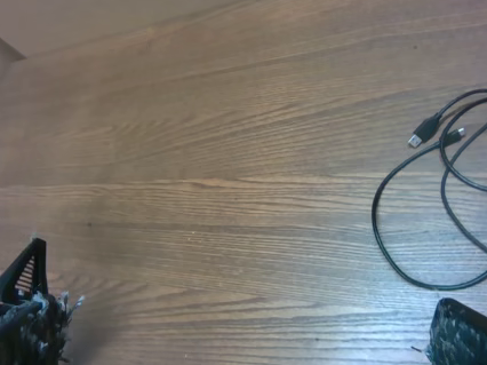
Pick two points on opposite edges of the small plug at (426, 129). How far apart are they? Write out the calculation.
Actual size ≈ 5.0 cm
Edge pixels: (410, 145), (440, 116)
Size in pixels = √((440 - 410)² + (145 - 116)²) = 42 px
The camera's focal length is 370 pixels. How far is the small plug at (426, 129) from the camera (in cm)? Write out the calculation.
Depth = focal length × actual size / size in pixels = 370 × 5.0 / 42 = 44.0 cm
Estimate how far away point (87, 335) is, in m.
0.545
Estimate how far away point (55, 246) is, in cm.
64.9
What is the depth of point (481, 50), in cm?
47.3
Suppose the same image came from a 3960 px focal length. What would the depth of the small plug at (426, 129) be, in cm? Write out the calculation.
Depth = focal length × actual size / size in pixels = 3960 × 5.0 / 42 = 471.4 cm
